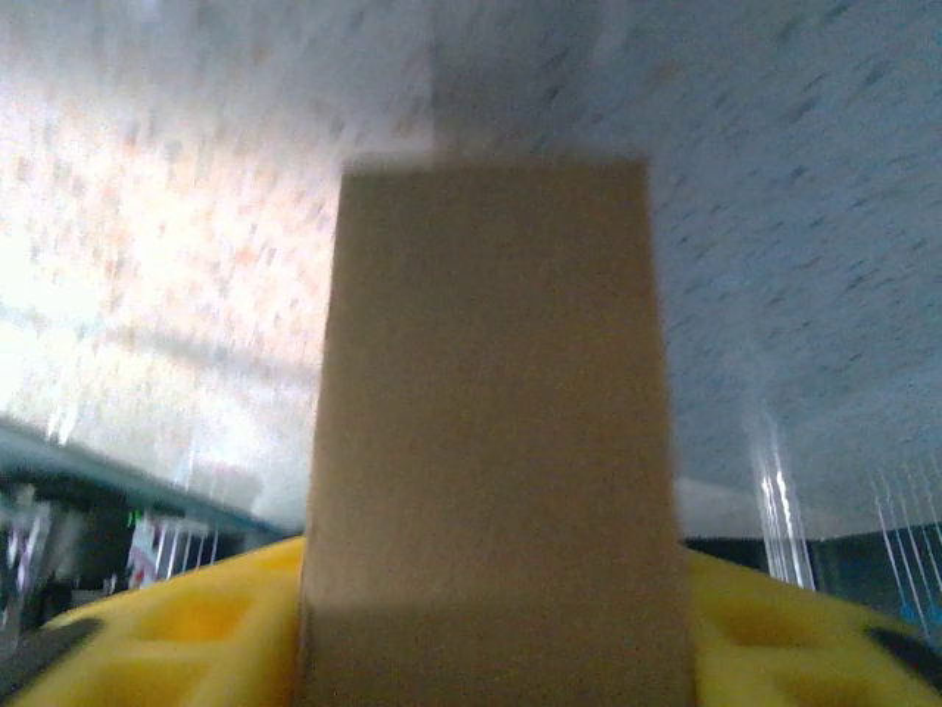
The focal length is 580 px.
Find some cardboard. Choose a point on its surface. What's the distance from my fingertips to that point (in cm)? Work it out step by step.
Where the fingertips would meet: at (478, 563), depth ~ 9.3 cm
Cardboard: at (492, 563), depth ~ 6.1 cm
Ahead = object depth - fingertip depth = 6.1 - 9.3 = -3.2 cm
Right of the fingertips ~ 0.1 cm
Down from the fingertips ~ -1.2 cm
Total distance = sqrt(ahead**2 + right**2 + down**2) = sqrt((-3.2)**2 + 0.1**2 + (-1.2)**2) = 3.4 cm
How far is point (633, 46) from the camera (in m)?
0.083
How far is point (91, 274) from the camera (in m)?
0.146
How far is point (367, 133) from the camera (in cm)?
10.0
